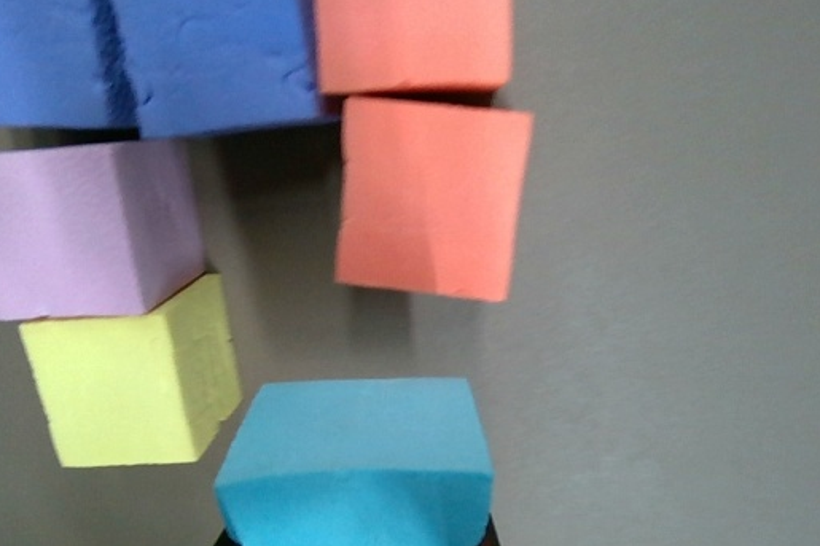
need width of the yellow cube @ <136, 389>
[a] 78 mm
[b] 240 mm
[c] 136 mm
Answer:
a
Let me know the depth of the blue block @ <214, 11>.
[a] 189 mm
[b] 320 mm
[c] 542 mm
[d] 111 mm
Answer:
a
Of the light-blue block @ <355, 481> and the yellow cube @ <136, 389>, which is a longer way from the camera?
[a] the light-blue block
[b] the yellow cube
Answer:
b
